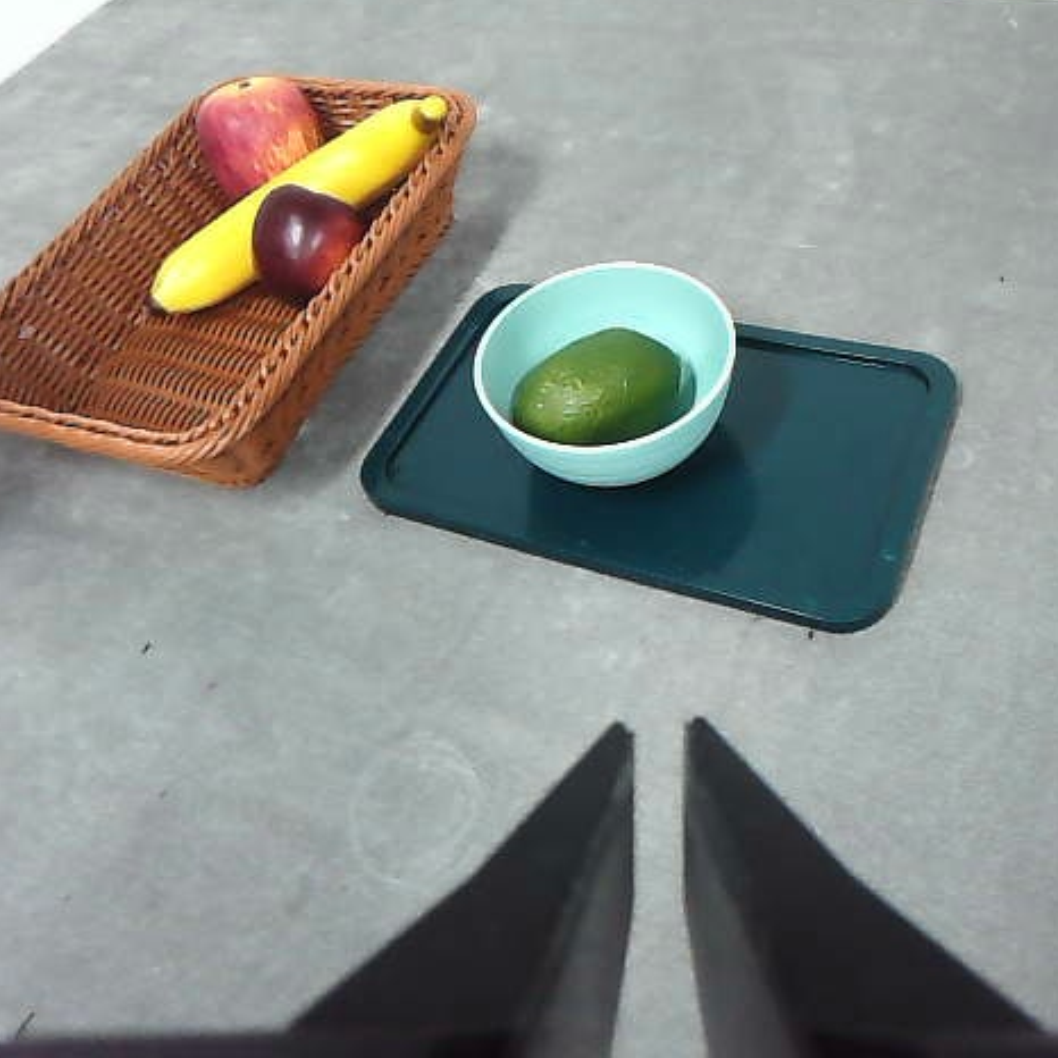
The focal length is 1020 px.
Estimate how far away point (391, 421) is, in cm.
53.2
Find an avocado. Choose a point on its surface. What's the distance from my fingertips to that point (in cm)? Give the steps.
Where the fingertips would meet: at (661, 756), depth ≈ 12.3 cm
Avocado: at (607, 389), depth ≈ 45.8 cm
Forward = object depth − fingertip depth = 45.8 − 12.3 = 33.5 cm
Right of the fingertips ≈ -2.2 cm
Down from the fingertips ≈ -8.4 cm
Straight-line distance = √(forward² + right² + down²) = √(33.5² + (-2.2)² + (-8.4)²) = 34.6 cm
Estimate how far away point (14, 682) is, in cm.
46.9
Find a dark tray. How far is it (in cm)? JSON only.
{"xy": [788, 518], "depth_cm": 46.3}
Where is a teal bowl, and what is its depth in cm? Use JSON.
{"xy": [664, 303], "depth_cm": 49.4}
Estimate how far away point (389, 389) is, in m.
0.56
